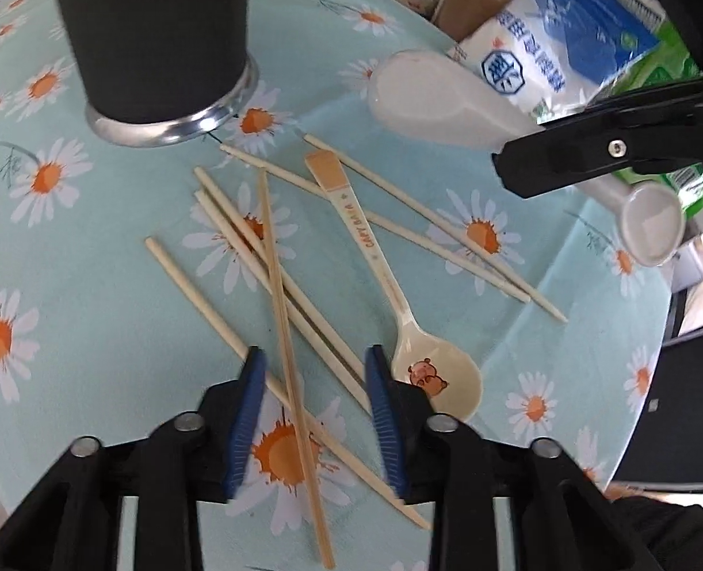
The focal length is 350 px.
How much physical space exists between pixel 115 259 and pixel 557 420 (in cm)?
25.4

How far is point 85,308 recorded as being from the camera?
0.433 ft

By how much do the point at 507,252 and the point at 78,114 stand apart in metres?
0.288

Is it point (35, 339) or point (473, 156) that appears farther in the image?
point (473, 156)

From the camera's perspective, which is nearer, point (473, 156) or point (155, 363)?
point (155, 363)

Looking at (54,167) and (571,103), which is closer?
(54,167)

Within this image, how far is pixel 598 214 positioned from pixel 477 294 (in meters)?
0.161

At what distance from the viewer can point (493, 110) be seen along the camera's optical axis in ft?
0.315

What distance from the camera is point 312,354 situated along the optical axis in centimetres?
15.4

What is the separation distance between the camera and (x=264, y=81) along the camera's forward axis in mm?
199

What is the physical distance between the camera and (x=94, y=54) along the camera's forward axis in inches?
4.28

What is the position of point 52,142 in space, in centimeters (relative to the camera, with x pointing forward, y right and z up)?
(15.0, -18.6, 8.9)

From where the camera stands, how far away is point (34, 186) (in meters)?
0.140

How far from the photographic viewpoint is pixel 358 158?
19.3 cm

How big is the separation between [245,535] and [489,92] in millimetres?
193

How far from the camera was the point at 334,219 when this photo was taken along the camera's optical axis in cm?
17.7

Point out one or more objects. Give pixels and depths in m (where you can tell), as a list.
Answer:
- green packet (672, 56)
- light blue daisy cloth (29, 285): 0.126 m

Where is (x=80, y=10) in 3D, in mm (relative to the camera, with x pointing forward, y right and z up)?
(83, -114, 119)
